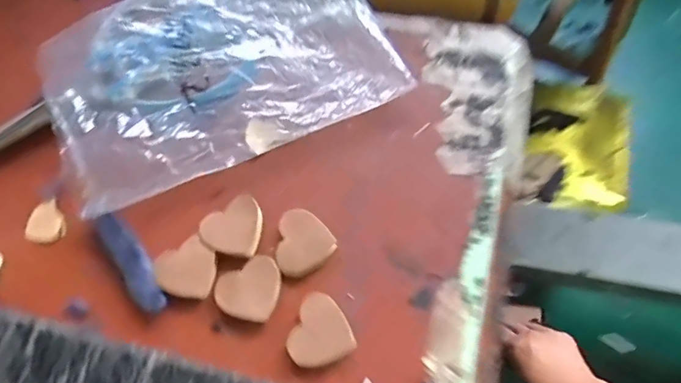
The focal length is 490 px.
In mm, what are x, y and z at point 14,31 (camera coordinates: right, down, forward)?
(-226, -111, 337)

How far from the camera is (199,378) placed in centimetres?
23.2

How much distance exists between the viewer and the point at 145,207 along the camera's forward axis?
272 mm

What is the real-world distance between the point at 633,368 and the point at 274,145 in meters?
0.89

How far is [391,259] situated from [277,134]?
0.321ft

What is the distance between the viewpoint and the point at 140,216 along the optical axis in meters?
0.27

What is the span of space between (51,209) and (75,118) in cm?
5.5

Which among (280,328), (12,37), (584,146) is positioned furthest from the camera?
(584,146)

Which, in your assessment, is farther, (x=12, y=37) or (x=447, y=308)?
(x=12, y=37)

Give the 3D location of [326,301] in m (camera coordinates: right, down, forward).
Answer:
(-0.007, 0.057, 0.252)

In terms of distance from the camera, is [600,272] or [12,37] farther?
[600,272]

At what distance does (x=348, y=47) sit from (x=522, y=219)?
52.5 cm

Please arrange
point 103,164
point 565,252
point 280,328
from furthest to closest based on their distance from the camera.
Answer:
point 565,252 > point 103,164 > point 280,328

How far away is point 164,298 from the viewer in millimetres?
256

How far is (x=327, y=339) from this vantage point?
0.24 meters

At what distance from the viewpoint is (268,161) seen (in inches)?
10.88

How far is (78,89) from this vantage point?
0.967ft

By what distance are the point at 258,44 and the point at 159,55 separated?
0.06 meters

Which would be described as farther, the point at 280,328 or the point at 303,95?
the point at 303,95

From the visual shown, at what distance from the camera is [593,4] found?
43.47 inches

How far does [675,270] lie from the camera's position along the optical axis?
71.4 centimetres

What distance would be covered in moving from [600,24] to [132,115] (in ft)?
4.20

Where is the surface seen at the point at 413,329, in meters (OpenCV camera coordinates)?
(0.037, 0.071, 0.249)
